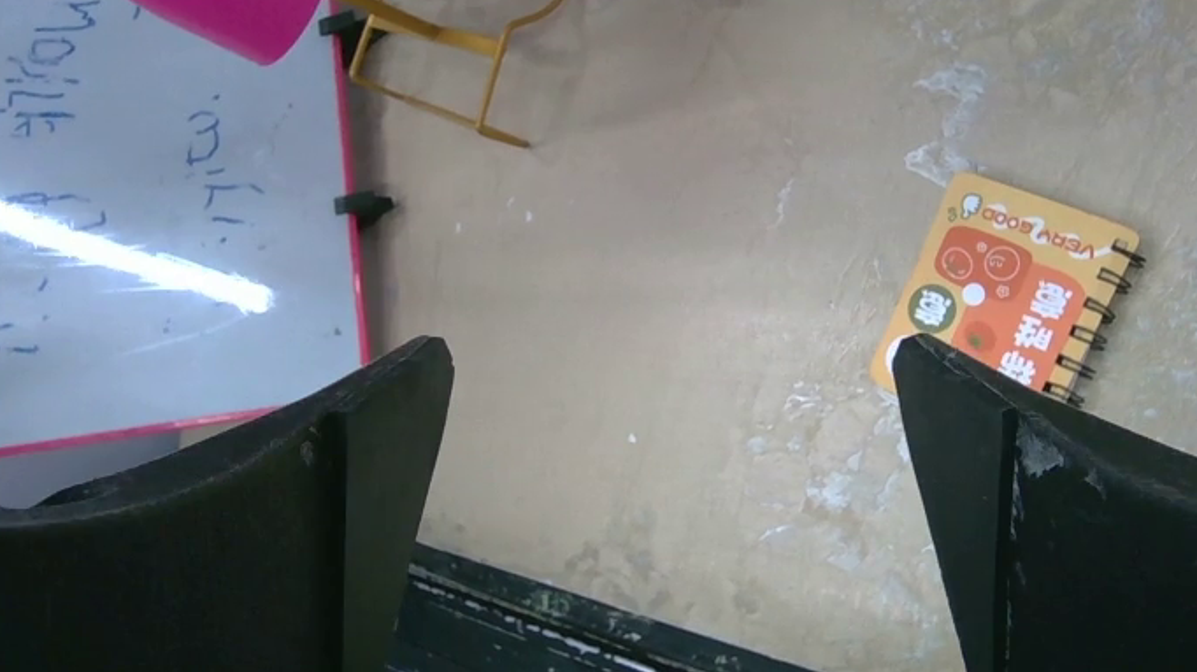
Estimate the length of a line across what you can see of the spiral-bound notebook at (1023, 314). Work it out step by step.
Real size ~ 8.1 cm
Edge pixels: (916, 268), (1101, 349)
Size in the image = sqrt((1101 - 916)**2 + (349 - 268)**2) = 202 px
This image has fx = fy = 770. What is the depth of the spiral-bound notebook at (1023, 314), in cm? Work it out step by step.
Depth = focal length * real size / size in the image = 770 * 8.1 / 202 = 30.9 cm
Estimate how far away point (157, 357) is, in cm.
52.3
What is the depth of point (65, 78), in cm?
54.7
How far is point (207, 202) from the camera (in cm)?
55.3
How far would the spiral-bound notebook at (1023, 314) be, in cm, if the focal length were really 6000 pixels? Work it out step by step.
Depth = focal length * real size / size in the image = 6000 * 8.1 / 202 = 240.6 cm
